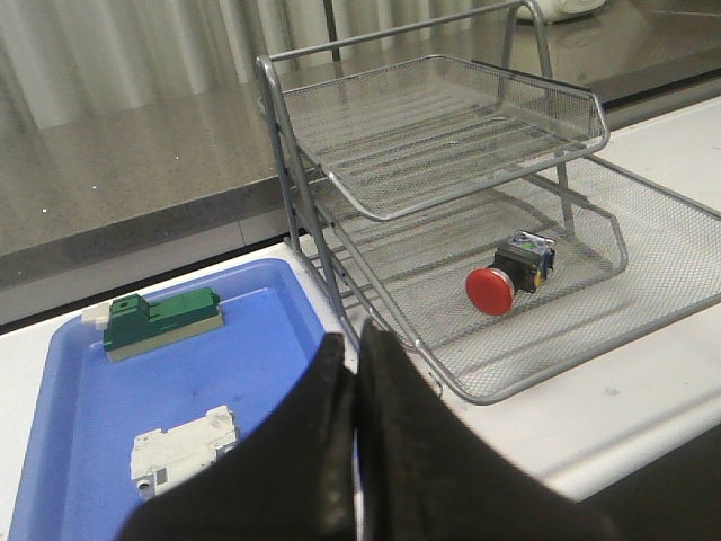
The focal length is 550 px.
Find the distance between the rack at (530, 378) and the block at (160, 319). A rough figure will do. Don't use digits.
thirty-nine centimetres
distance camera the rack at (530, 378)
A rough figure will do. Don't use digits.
thirty-five centimetres
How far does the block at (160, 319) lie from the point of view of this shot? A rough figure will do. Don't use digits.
fifty-eight centimetres
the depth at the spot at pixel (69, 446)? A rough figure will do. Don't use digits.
forty-eight centimetres
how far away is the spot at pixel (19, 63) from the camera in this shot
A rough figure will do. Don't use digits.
one hundred ten centimetres
